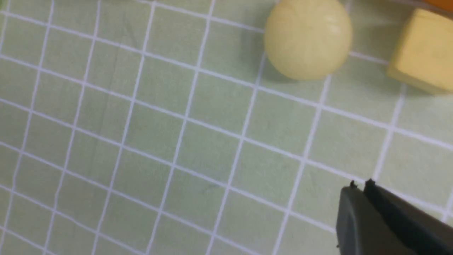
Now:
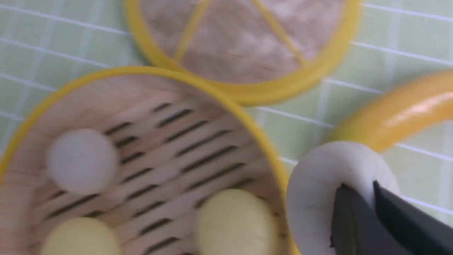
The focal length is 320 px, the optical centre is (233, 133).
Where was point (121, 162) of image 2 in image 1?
out of view
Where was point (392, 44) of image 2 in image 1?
out of view
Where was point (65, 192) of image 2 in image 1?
out of view
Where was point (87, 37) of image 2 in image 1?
out of view
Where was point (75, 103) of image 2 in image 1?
out of view
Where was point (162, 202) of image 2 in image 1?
out of view
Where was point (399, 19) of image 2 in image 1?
out of view
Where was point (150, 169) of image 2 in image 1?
out of view
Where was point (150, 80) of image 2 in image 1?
out of view
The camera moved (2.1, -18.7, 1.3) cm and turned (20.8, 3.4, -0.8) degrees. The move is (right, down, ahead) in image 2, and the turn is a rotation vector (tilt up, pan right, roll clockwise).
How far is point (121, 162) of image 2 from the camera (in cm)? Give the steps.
Match in image 1: out of view, so can't triangulate
Estimated depth ~ 26.5 cm
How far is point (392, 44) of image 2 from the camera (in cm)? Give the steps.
Match in image 1: out of view, so can't triangulate
Estimated depth ~ 26.3 cm
